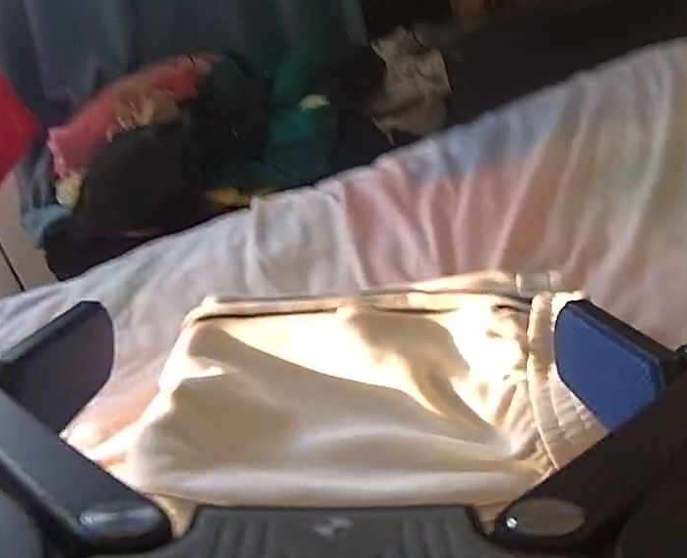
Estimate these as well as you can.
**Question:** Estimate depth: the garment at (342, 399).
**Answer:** approx. 52.6 centimetres

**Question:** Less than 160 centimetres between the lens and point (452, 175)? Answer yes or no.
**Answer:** yes

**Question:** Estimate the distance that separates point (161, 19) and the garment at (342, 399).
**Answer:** approx. 138.3 centimetres

